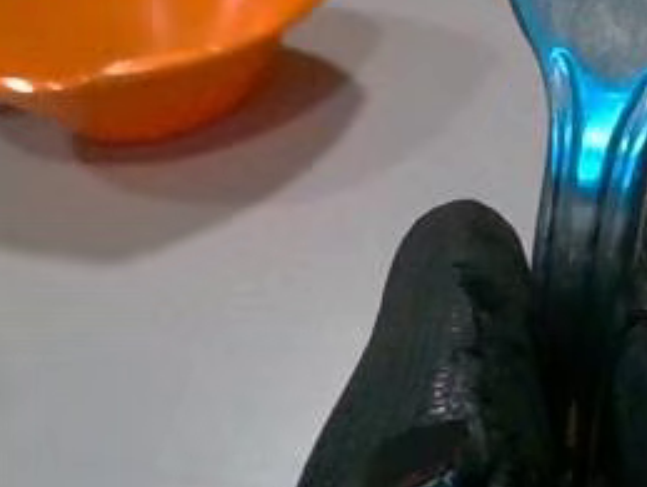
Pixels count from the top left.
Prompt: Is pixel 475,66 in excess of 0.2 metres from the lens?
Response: Yes.

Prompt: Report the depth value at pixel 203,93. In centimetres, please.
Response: Approximately 42.9 centimetres.

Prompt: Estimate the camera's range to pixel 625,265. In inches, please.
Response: Approximately 3.3 inches.

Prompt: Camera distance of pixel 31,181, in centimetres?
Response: Approximately 44.4 centimetres.

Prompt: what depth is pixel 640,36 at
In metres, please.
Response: Approximately 0.093 metres.

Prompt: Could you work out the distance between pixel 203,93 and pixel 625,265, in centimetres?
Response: Approximately 36.0 centimetres.

